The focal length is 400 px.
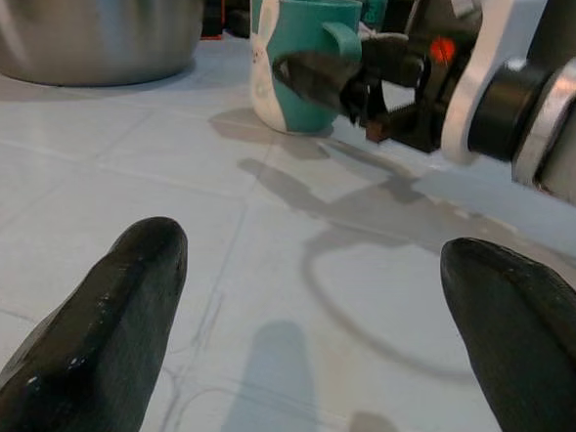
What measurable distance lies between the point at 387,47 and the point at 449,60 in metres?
0.042

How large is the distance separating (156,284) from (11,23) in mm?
353

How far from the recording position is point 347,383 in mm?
133

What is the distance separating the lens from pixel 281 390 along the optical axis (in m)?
0.129

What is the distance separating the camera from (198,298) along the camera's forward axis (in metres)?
0.158

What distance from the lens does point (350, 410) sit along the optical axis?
0.412 ft

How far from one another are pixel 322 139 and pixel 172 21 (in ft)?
0.624

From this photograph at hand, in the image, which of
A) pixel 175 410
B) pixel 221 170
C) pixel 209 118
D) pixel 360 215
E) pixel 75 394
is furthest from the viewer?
pixel 209 118

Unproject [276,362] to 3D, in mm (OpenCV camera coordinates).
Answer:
(-4, 51, 138)

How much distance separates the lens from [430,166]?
28.6 cm

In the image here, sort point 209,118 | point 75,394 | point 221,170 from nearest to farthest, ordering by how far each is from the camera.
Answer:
point 75,394
point 221,170
point 209,118

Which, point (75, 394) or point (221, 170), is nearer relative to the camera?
point (75, 394)

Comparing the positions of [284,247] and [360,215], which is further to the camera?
[360,215]

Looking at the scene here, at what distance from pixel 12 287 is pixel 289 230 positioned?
0.398 feet

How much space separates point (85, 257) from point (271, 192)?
10.5cm

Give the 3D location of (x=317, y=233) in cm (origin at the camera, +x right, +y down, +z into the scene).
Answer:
(1.5, 0.9, 20.4)

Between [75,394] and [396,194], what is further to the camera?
[396,194]

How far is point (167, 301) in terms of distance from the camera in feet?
0.286

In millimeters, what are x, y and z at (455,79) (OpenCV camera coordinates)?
(83, -68, 197)

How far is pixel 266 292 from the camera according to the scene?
0.165 meters

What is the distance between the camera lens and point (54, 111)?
30.5cm

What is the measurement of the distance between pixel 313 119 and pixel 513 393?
25.4 cm

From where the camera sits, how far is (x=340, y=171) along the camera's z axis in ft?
0.864
